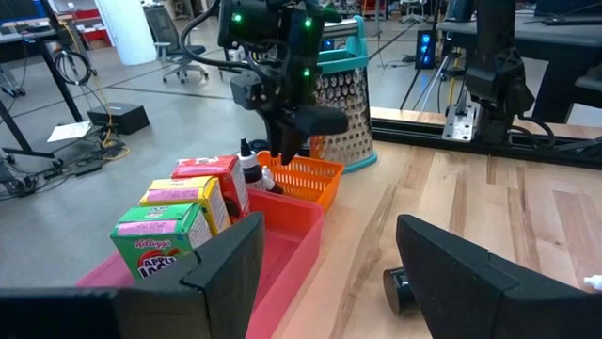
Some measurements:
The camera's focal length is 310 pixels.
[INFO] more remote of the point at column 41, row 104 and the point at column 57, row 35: the point at column 41, row 104
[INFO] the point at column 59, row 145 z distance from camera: 2.8 m
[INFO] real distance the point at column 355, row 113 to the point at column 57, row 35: 3.1 m
